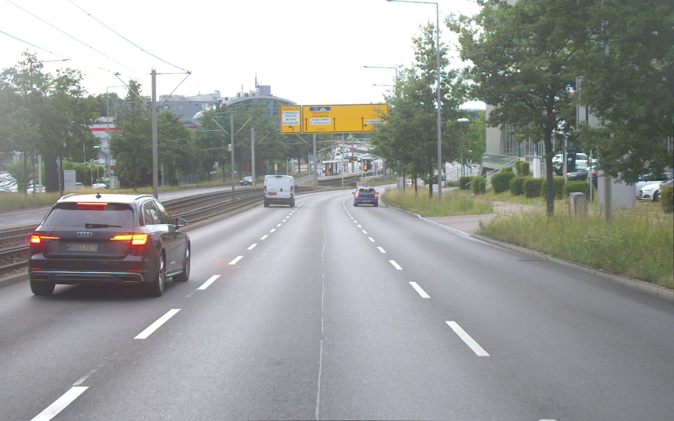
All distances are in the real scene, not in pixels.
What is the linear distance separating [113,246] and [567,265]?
1173 centimetres

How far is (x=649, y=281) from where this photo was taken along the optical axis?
18.5 m

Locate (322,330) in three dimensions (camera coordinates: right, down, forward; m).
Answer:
(-0.14, 1.34, 13.07)

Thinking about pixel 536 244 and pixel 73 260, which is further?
pixel 536 244

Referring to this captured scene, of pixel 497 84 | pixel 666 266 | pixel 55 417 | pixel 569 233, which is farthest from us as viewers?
pixel 497 84

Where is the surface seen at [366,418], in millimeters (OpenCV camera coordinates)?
(212, 1420, 8100)

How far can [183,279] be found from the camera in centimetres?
1859

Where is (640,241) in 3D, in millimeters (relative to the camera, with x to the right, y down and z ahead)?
(5997, 687, 23598)

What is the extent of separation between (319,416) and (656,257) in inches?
489

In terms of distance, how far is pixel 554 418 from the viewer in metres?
8.04

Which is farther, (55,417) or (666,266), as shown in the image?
(666,266)

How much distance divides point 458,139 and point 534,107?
3853 centimetres

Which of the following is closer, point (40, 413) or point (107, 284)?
point (40, 413)

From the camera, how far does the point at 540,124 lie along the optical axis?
36458mm

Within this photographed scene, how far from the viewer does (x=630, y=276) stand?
64.4ft

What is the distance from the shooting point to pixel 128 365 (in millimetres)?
10403

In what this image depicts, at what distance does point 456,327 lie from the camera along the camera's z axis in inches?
525

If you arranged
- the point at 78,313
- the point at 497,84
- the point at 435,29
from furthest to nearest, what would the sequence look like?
the point at 435,29 → the point at 497,84 → the point at 78,313

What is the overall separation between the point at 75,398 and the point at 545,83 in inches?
962

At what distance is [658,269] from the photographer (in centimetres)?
1870

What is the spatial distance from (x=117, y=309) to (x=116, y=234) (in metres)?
0.93

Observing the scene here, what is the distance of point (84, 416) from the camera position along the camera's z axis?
26.5ft

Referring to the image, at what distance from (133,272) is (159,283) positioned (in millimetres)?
597
